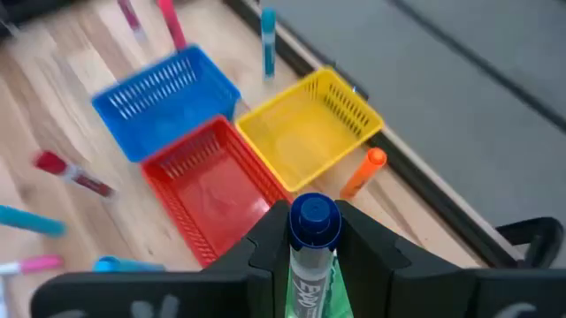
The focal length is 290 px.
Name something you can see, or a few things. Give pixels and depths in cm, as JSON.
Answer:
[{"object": "baskets", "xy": [304, 124], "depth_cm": 41.1}, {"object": "blue-capped marker", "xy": [313, 231], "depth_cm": 8.9}]

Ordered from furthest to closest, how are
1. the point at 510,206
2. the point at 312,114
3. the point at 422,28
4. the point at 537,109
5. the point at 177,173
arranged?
the point at 422,28 → the point at 537,109 → the point at 510,206 → the point at 312,114 → the point at 177,173

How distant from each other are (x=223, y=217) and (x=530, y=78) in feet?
6.543

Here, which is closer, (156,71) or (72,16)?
(156,71)

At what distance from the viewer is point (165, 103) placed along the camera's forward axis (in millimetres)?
413

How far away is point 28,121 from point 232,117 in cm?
28.7

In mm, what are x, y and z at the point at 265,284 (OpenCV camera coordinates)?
(-3, 22, 50)

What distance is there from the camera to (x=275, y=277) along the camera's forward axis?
0.198 feet

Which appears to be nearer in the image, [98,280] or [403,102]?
[98,280]

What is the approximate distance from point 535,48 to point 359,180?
210.8cm

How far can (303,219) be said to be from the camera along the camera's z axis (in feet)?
0.294

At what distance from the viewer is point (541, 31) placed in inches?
69.14

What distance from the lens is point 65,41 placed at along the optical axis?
1.504 feet

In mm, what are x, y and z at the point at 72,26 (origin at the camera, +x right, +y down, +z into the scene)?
(-353, -222, 472)

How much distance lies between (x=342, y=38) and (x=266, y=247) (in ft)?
5.844

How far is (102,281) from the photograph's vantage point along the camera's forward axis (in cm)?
3.5

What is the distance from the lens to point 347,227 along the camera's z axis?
0.086 metres

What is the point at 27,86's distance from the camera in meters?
0.421
